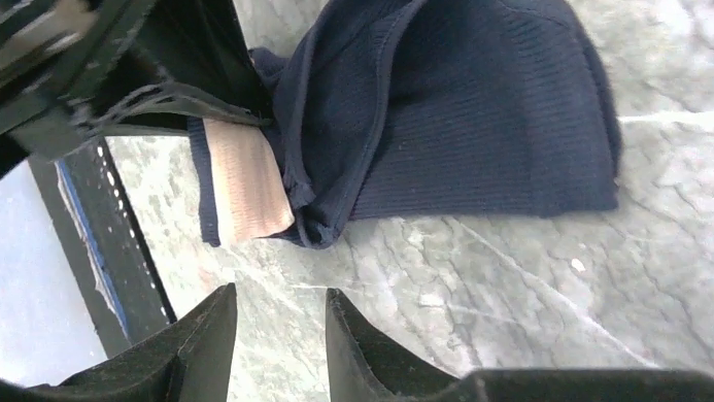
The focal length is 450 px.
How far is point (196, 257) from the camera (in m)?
0.287
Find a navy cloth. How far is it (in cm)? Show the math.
Location: (443, 104)
Edge pixels: (264, 130), (608, 84)
Span in pixels = sqrt((608 - 264)^2 + (130 - 84)^2) = 347 px
True span ≈ 12.4 cm
Distance from the camera = focal length * true span / span in pixels = 450 * 12.4 / 347 = 16.1 cm
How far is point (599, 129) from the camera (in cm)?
12.5
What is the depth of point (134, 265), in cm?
33.7
